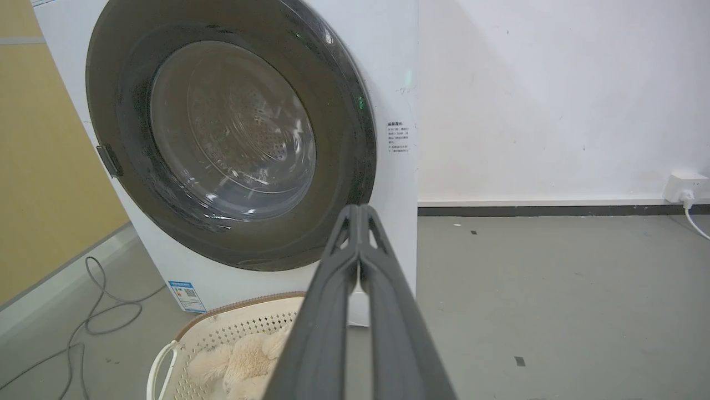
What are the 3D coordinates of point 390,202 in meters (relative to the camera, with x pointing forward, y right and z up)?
(0.461, 0.063, -0.007)

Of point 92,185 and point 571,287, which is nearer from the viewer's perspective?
point 571,287

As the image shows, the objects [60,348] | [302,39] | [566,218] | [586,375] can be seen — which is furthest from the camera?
[566,218]

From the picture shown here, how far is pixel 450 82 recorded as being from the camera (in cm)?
80.1

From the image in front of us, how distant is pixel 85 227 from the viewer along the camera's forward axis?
3.146 ft

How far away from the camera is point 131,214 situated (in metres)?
0.57

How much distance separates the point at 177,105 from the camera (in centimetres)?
47.3

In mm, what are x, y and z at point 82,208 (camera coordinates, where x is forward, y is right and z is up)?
(947, -976, -34)

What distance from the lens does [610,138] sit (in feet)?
2.63

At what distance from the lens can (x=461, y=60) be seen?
2.522 feet

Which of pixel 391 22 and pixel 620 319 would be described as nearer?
pixel 391 22

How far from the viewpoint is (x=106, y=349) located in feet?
2.21

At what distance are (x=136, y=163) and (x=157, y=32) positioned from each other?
0.24 m

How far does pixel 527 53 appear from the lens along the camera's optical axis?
2.404 ft

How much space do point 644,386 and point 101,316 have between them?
4.389ft

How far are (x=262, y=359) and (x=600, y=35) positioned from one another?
1.11 m

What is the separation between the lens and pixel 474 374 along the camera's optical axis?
54.4 cm

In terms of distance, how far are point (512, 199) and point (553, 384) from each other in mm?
595

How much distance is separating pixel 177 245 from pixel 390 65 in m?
0.57

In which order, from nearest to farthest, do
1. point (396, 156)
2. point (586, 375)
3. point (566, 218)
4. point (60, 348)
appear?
1. point (396, 156)
2. point (586, 375)
3. point (60, 348)
4. point (566, 218)

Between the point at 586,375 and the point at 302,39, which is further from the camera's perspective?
the point at 586,375

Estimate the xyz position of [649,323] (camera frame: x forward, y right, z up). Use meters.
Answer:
(0.572, 0.673, -0.283)

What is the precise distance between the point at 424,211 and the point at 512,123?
1.341 feet
